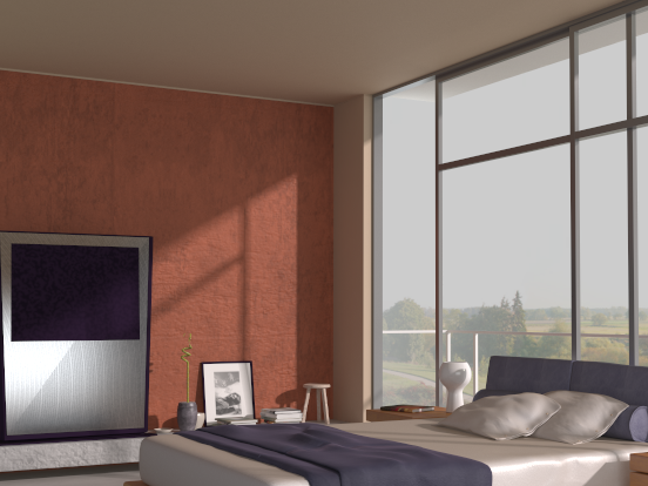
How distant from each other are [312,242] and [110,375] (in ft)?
7.51

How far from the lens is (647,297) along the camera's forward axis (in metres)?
24.7

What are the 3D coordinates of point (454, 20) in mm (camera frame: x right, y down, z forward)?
(861, -1460, 6832)

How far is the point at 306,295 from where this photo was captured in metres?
9.44

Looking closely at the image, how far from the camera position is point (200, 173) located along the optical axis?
9060 mm

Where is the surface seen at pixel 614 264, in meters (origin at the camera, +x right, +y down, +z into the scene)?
(7.06, 0.52, 24.89)

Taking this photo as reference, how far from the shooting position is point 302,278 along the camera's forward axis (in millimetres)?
9430

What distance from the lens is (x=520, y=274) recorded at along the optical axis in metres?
25.4

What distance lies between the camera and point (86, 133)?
865cm

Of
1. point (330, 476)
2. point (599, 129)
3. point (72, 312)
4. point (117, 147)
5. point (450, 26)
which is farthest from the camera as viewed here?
point (117, 147)

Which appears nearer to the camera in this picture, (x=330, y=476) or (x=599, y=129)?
(x=330, y=476)

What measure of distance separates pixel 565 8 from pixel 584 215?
19.2m

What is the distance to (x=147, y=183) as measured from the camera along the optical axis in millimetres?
8849

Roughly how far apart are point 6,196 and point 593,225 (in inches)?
749

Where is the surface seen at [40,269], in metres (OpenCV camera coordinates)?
(-2.13, 0.20, 8.02)

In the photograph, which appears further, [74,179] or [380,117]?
[380,117]

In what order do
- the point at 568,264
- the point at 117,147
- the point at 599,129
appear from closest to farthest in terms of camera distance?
the point at 599,129, the point at 117,147, the point at 568,264

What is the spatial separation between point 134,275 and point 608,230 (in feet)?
61.2

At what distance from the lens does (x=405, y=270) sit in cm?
2607

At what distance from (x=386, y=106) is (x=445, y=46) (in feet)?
62.6

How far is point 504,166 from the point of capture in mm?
25668

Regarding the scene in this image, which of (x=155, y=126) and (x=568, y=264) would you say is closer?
(x=155, y=126)

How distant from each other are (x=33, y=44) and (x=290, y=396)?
370cm
